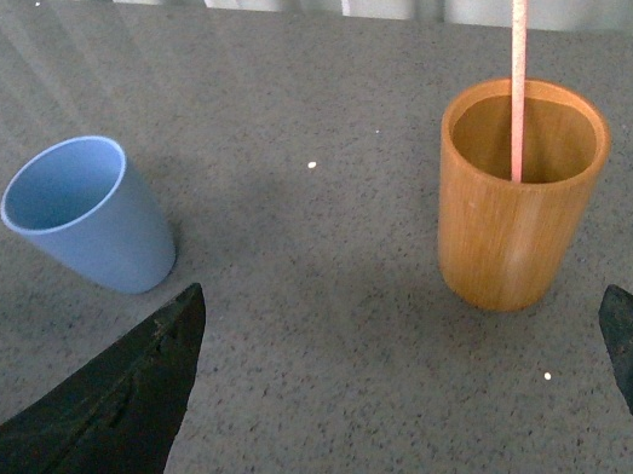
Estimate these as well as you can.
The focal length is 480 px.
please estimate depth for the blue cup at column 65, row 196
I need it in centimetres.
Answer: ~33 centimetres
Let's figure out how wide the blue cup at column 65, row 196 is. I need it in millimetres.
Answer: ~76 millimetres
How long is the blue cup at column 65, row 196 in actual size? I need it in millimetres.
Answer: ~119 millimetres
